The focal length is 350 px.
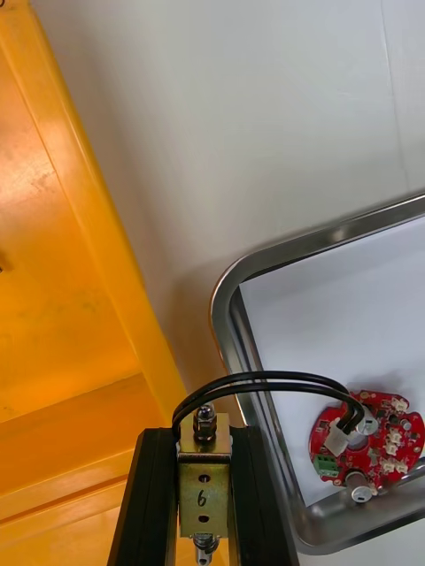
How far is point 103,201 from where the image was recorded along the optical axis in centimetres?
14.9

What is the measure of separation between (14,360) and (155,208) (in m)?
0.14

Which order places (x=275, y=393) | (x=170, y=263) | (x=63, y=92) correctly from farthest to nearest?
(x=275, y=393) > (x=170, y=263) > (x=63, y=92)

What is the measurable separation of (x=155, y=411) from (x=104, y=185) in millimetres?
132

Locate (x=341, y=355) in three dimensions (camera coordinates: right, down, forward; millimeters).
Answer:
(104, 61, 262)

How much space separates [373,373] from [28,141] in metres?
0.29

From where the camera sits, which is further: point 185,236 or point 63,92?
point 185,236

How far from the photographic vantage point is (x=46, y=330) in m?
0.23

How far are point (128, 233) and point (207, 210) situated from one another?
0.05 metres

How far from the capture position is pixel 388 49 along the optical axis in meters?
0.21

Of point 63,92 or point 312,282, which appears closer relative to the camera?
point 63,92

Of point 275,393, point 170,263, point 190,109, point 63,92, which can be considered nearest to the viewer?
point 63,92

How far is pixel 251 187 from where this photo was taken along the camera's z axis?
223 millimetres

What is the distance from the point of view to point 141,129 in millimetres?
206

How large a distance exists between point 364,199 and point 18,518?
0.927 feet

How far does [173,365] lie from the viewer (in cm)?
17.3

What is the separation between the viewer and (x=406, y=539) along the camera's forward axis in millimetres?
325

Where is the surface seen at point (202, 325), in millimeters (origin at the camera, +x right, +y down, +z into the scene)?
(-1, 35, 243)

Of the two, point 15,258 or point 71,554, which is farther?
point 71,554

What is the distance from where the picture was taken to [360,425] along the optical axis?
25.2 cm

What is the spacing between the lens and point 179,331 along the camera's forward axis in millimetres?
242

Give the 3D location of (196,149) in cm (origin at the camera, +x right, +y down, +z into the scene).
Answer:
(-0.5, -7.7, 21.3)

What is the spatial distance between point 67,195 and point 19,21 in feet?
0.21
